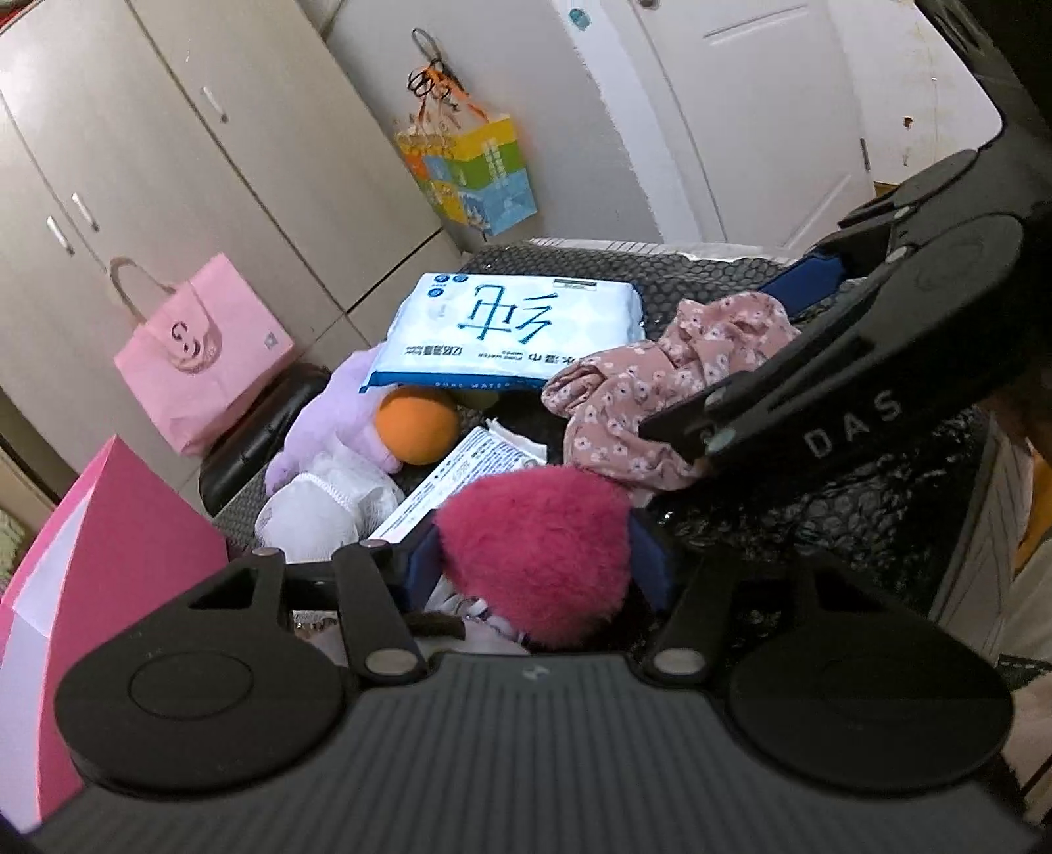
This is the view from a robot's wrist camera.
**Question:** Would turning the camera left swing it away from or toward the pink tote bag near x=195, y=362?
[1] away from [2] toward
**Answer:** 2

**Question:** Once the photo is flipped top to bottom, which side of the frame holds the pink tote bag near x=195, y=362, right or left?
[1] left [2] right
**Answer:** 1

